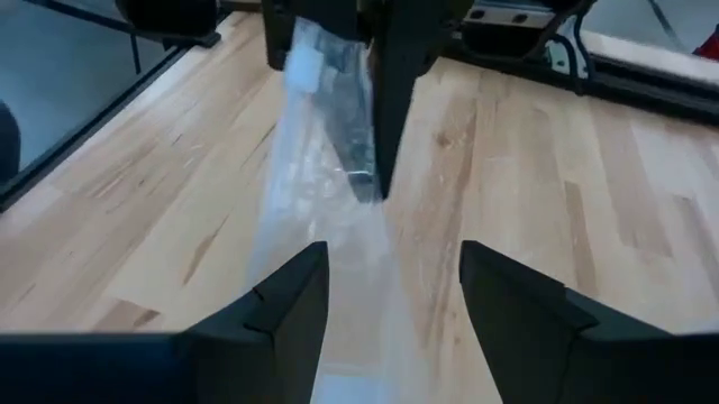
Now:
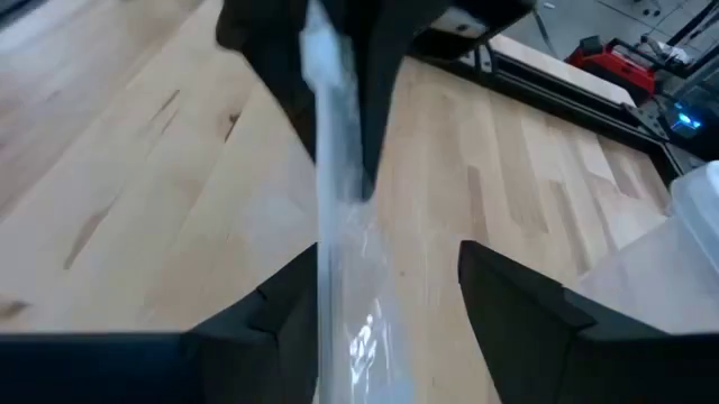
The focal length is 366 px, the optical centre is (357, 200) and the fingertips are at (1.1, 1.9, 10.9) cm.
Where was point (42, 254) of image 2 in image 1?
[166, 272]
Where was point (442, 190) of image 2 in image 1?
[534, 210]
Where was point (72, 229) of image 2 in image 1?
[188, 252]
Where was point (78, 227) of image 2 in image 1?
[193, 250]
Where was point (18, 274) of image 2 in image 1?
[150, 288]
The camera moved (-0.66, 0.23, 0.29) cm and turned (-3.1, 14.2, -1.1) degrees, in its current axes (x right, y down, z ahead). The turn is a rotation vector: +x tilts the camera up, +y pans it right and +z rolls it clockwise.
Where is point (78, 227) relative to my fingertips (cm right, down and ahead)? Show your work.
Match in image 1: (193, 250)
Lens distortion: small, but the point shifts too little to triangulate reliably
Estimated depth ≈ 21.3 cm
Right of the camera ≈ -16.5 cm
Down from the camera ≈ 1.6 cm
From the fingertips = (right, down, depth) − fingertips = (-16.5, 1.6, 21.3) − (1.1, 1.9, 10.9) = (-17.6, -0.3, 10.4) cm
If I closed now, would that point be between the fingertips? no
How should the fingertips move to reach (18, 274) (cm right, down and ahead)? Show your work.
Match in image 1: (150, 288)
Lens distortion: small
Without the rotation = (150, 288) rotated by (3.1, -14.2, 1.1) degrees = (9, 277)
Parallax in x = 9 − 18 = -9 px, too small to triangulate
Estimated depth ≈ 19.0 cm
Right of the camera ≈ -17.9 cm
Down from the camera ≈ 3.9 cm
From the fingertips = (right, down, depth) − fingertips = (-17.9, 3.9, 19.0) − (1.1, 1.9, 10.9) = (-19.0, 2.0, 8.1) cm
If I closed now, would that point be between the fingertips? no
